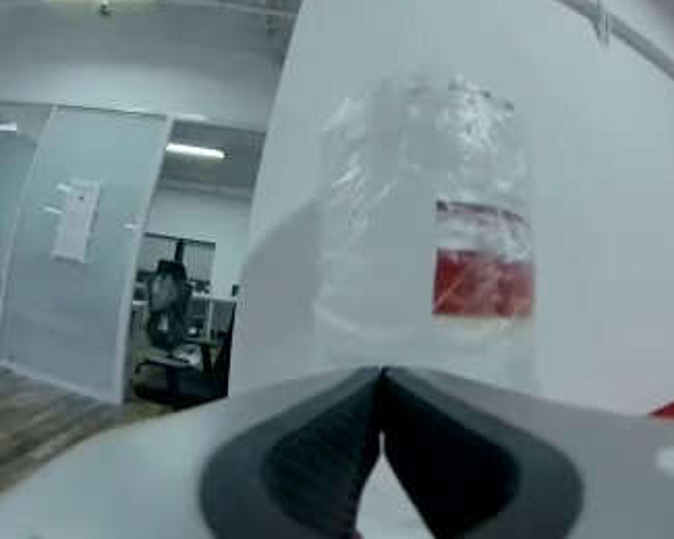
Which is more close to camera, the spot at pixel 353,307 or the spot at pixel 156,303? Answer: the spot at pixel 353,307
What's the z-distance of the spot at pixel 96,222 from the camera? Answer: approx. 6.9ft
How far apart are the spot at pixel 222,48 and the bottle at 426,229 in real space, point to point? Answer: approx. 9.6ft
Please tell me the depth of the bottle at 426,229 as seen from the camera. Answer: approx. 0.8ft
